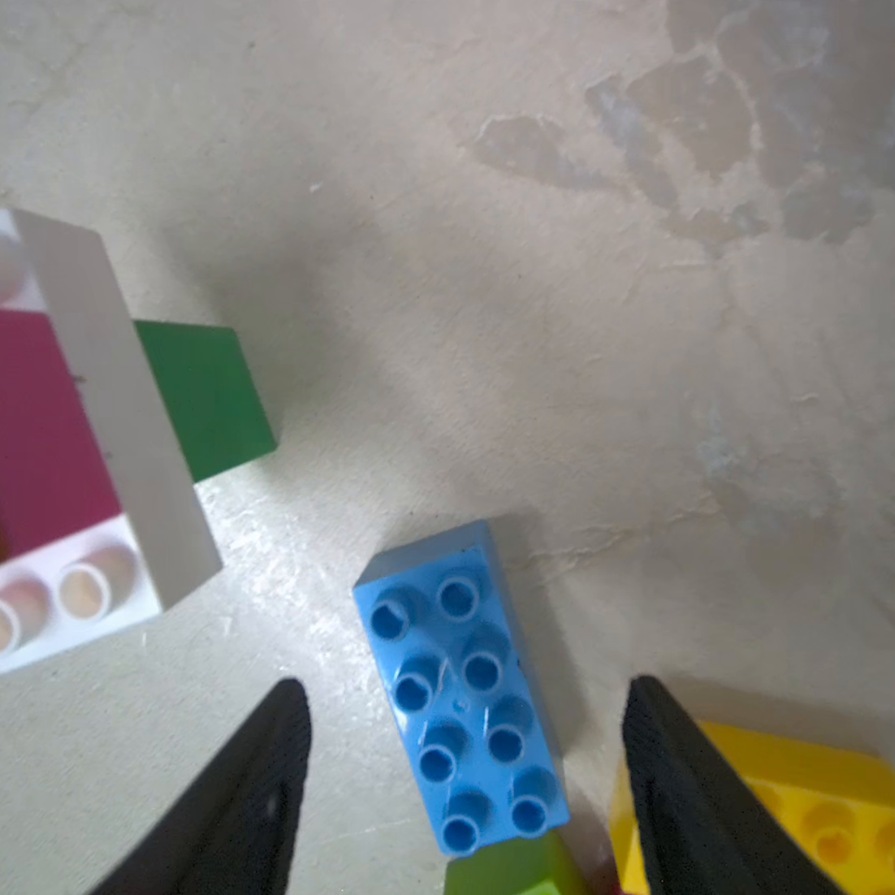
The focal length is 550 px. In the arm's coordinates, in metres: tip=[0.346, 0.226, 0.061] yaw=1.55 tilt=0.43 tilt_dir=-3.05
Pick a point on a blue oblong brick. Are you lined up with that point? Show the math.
Blue oblong brick: at (460, 689)
Where the gripper would land: (475, 644)
Offset right in the image ≈ -0.004 m
Offset up in the image ≈ -0.012 m
Image right, in the arm's axes = (cos(yaw), sin(yaw)) = (cos(1.55), sin(1.55)) = (0.021, 1.000)
Image up, in the arm's axes = (-sin(yaw), cos(yaw)) = (-1.000, 0.021)
Move = offset right × image right + offset up × image up = -0.004 × (0.021, 1.000) + (-0.012) × (-1.000, 0.021) = (0.012, -0.004) m
New position = tip + move = (0.346, 0.226) + (0.012, -0.004) = (0.358, 0.222) m
Length of the move = √(0.012² + (-0.004)²) = 0.013 m
Lined up (within 0.02 m)? 0.013 < 0.02, so yes
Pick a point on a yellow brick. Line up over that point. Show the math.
Yellow brick: at (825, 792)
Where the gripper would land: (475, 644)
Offset right in the image ≈ 0.078 m
Offset up in the image ≈ -0.030 m
Image right, in the arm's axes = (cos(yaw), sin(yaw)) = (cos(1.55), sin(1.55)) = (0.021, 1.000)
Image up, in the arm's axes = (-sin(yaw), cos(yaw)) = (-1.000, 0.021)
Move = offset right × image right + offset up × image up = 0.078 × (0.021, 1.000) + (-0.030) × (-1.000, 0.021) = (0.032, 0.077) m
New position = tip + move = (0.346, 0.226) + (0.032, 0.077) = (0.378, 0.303) m
Length of the move = √(0.032² + 0.077²) = 0.083 m
Lined up before moving (within 0.02 m)? 0.083 ≥ 0.02, so no
